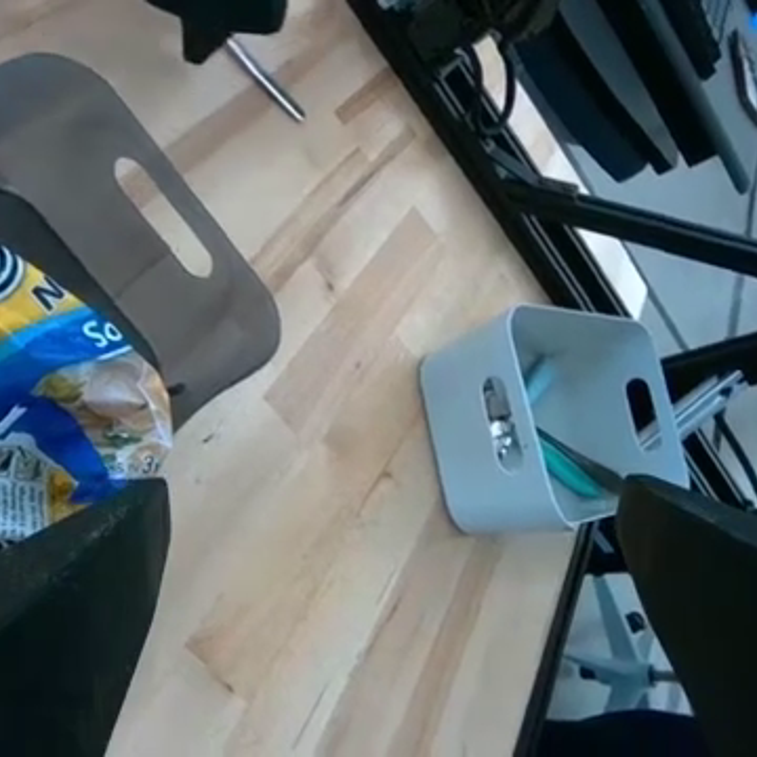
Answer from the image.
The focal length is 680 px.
Along where the gripper points, the separation between its tips and the yellow-and-blue snack bag @ (13, 400) is 0.076 m.
Compared with the jaws, the yellow-and-blue snack bag @ (13, 400) is off to the left.
